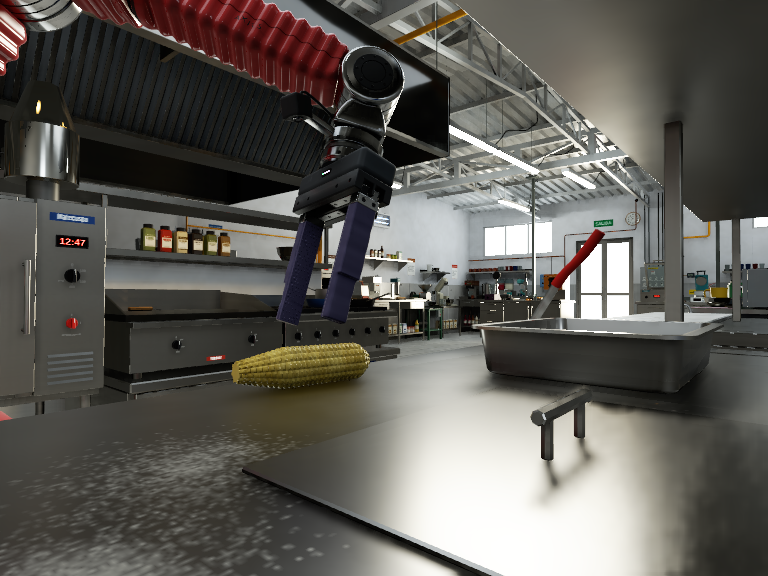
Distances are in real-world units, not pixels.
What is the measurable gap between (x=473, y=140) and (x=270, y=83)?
5560 mm

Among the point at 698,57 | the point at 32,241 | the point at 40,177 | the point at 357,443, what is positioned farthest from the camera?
the point at 40,177

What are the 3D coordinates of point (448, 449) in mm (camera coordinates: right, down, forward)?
(43, 107, 312)

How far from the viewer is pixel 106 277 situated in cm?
278.7

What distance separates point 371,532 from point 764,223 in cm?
1155.0

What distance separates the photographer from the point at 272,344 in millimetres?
2572

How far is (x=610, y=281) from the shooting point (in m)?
10.797

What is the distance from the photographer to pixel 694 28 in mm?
581

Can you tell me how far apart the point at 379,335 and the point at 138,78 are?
213.6cm

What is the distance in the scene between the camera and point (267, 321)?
251.2 centimetres

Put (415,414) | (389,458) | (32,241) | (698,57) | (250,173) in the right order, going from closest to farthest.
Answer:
(389,458) → (415,414) → (698,57) → (32,241) → (250,173)

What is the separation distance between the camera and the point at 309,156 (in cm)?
383.6

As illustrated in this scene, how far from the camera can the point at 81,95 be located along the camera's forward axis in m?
2.614

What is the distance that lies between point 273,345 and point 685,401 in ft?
7.537

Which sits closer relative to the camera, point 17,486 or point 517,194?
point 17,486

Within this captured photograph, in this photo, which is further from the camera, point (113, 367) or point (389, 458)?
point (113, 367)

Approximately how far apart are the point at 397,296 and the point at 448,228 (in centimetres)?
278.4

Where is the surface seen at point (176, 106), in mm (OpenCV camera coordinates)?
(-1300, -1137, 2960)

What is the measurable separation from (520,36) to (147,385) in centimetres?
198.0

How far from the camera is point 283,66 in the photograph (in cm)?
52.4

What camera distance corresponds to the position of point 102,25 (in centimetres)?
249.1

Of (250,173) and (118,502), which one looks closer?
(118,502)

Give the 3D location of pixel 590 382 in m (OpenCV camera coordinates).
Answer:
(0.242, 0.111, 0.553)
